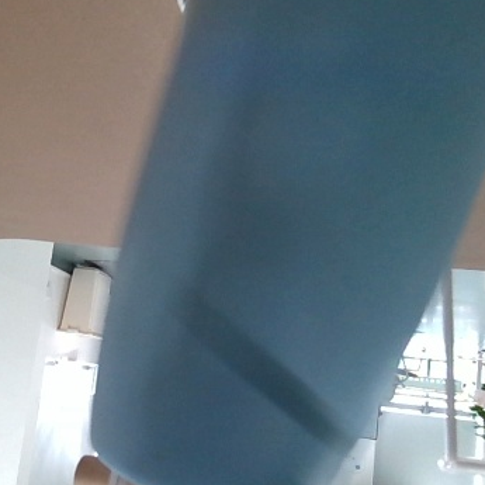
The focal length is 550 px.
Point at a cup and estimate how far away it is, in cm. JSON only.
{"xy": [305, 236], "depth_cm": 9.4}
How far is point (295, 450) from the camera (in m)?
0.102
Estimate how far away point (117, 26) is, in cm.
21.1
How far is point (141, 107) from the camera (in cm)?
27.4
